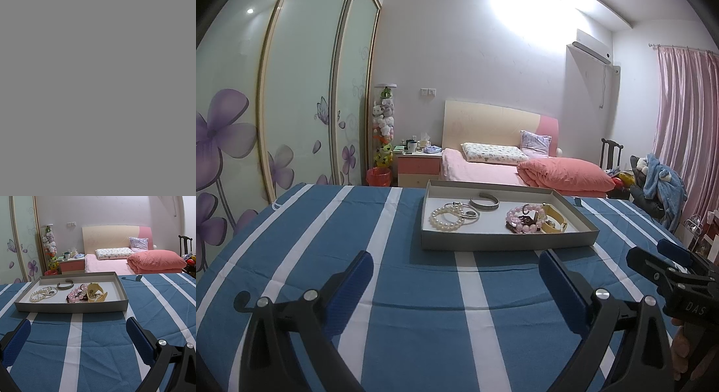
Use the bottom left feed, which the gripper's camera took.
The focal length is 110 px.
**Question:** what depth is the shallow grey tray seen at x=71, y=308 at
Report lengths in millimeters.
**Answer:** ~283 millimeters

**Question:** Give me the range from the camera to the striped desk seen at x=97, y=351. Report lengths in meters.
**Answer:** ~0.197 meters

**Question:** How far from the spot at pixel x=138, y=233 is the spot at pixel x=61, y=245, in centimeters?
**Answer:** ~163.4 centimeters

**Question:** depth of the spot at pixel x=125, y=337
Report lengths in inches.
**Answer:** ~8.8 inches

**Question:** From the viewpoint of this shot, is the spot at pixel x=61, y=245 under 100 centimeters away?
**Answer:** No

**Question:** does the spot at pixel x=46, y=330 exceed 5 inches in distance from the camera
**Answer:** Yes

